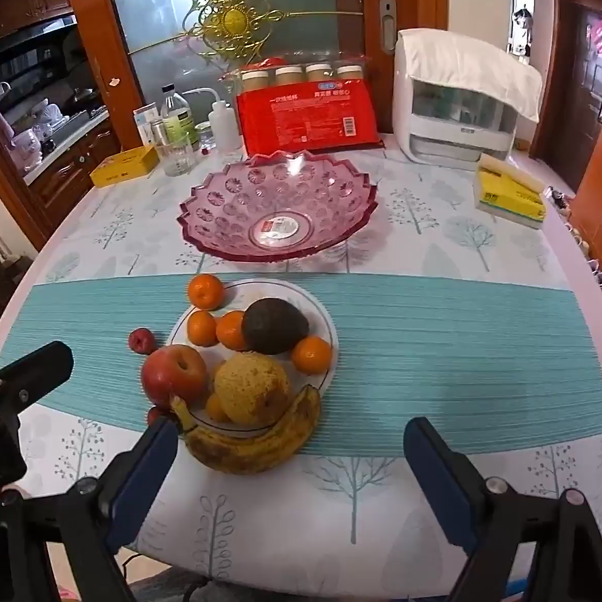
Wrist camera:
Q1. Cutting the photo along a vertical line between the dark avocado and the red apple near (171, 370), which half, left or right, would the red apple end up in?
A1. left

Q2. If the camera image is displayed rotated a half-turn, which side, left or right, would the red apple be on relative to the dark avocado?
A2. right

